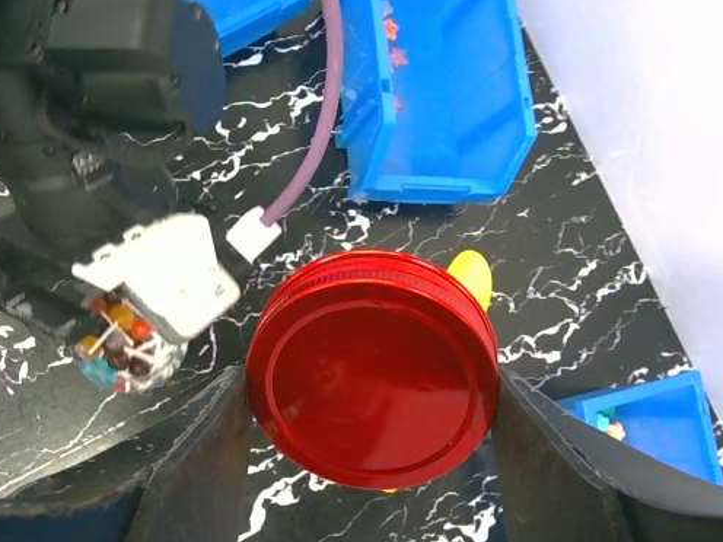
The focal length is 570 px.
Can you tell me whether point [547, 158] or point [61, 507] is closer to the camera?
Point [61, 507]
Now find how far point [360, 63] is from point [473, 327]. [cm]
About 43.1 cm
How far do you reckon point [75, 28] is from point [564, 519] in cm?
About 24.5 cm
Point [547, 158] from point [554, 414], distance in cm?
About 60.6 cm
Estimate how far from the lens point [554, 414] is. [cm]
About 10.6 cm
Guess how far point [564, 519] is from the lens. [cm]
About 8.5 cm
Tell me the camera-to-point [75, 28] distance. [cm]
About 23.2 cm
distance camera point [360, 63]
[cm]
About 51.4 cm
